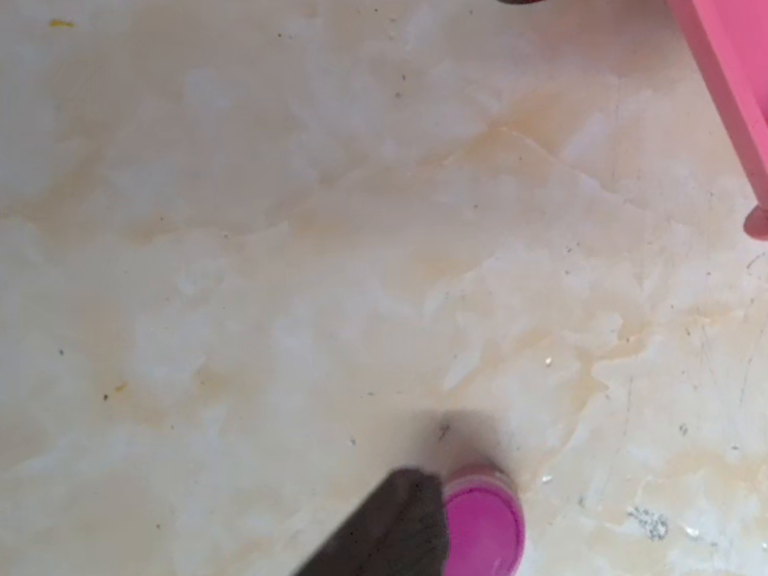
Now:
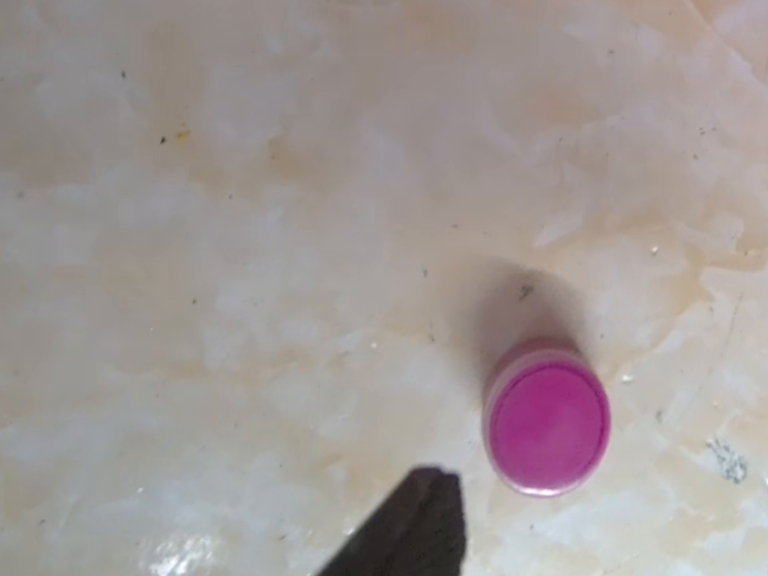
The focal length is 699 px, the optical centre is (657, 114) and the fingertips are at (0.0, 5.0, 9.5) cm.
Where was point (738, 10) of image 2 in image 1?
[578, 138]
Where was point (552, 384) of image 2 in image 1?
[466, 507]
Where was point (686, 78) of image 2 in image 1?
[546, 208]
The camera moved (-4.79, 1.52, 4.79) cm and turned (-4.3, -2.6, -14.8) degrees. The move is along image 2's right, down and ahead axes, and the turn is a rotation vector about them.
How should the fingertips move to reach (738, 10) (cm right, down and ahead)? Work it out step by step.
Match in image 1: (578, 138)
Lens distortion: small
Corrected for the turn = (578, 138) rotated by (4.3, 2.6, 14.8) degrees = (613, 69)
Shift in x = 613 - 738 = -125 px
Pixels from centre = 613 - 657 = -44 px
Depth = (focal length * move right - pixels from centre * move ahead) / shift = (699 * (-4.79) - (-44) * 4.79) / (-125) = (-3348.21 - (-210.76)) / (-125) = -3137.45 / (-125) = 25.1 cm
Right of the camera ~ 2.9 cm
Down from the camera ~ -3.5 cm
Offset = (right, down, depth) - fingertips = (2.9, -3.5, 25.1) - (0.0, 5.0, 9.5) = (2.9, -8.5, 15.6) cm
Between the fingers? no
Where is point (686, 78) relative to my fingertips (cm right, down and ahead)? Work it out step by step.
Match in image 1: (546, 208)
Lens distortion: small
Corrected for the turn = (546, 208) rotated by (4.3, 2.6, 14.8) degrees = (565, 128)
Shift in x = 565 - 686 = -121 px
Pixels from centre = 565 - 657 = -92 px
Depth = (focal length * move right - pixels from centre * move ahead) / shift = (699 * (-4.79) - (-92) * 4.79) / (-121) = (-3348.21 - (-440.68)) / (-121) = -2907.53 / (-121) = 24.0 cm
Right of the camera = (x - centre x) * depth / focal length = (686 - 657) * 24.0 / 699 = 1.0 cm
Down from the camera = (y - centre y) * depth / focal length = (78 - 114) * 24.0 / 699 = -1.2 cm
Offset = (right, down, depth) - fingertips = (1.0, -1.2, 24.0) - (0.0, 5.0, 9.5) = (1.0, -6.2, 14.5) cm
Between the fingers? no
